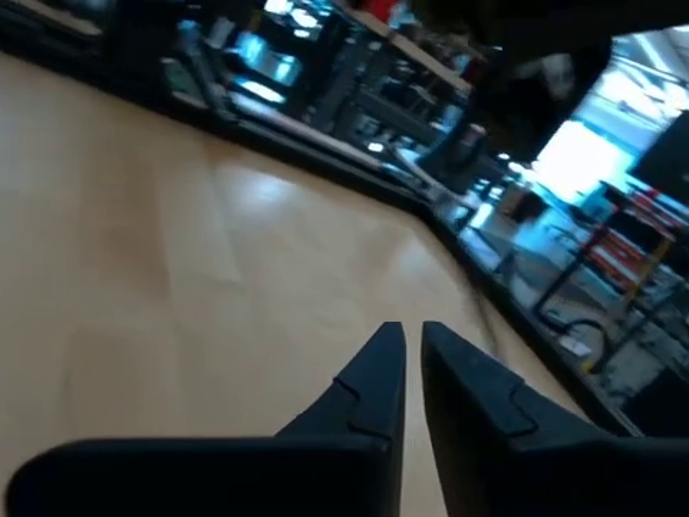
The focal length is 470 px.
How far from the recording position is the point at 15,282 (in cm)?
19.8

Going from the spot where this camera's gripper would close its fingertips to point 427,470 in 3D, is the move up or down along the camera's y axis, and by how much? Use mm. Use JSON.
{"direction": "down", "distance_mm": 88}

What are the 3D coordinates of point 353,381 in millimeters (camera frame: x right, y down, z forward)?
(2, 19, 74)

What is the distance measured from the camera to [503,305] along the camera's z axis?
19.08 inches

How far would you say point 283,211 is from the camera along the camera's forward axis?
399mm

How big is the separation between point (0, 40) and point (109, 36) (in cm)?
7.3

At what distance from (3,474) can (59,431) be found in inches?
0.76

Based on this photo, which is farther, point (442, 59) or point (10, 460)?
point (442, 59)

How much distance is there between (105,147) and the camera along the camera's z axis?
328 mm

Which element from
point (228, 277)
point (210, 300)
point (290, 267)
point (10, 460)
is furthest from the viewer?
point (290, 267)

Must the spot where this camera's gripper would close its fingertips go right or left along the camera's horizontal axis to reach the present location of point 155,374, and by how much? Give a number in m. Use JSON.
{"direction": "left", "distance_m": 0.094}

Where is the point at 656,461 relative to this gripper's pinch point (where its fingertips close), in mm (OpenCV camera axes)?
(7, -4, -74)

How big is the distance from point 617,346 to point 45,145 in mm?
2872

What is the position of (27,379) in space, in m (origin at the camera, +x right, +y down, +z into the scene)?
(-0.109, 0.042, 0.167)

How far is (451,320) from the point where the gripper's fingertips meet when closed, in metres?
0.30

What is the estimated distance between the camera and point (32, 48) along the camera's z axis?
0.37 m

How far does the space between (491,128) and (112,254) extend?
7.56 inches

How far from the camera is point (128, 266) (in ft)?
0.79

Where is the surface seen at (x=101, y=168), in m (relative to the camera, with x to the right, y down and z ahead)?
(-0.153, -0.057, 0.303)

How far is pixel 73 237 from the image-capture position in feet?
0.78

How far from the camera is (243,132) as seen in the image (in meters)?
0.47

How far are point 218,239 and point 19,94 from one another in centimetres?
17.1

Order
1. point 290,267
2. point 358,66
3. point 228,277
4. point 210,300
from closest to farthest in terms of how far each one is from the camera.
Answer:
point 210,300 → point 228,277 → point 290,267 → point 358,66

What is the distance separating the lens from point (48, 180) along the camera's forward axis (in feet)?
0.87

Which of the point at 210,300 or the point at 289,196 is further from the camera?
the point at 289,196

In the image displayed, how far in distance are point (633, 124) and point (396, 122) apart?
1.86 meters

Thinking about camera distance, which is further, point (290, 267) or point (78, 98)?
point (78, 98)
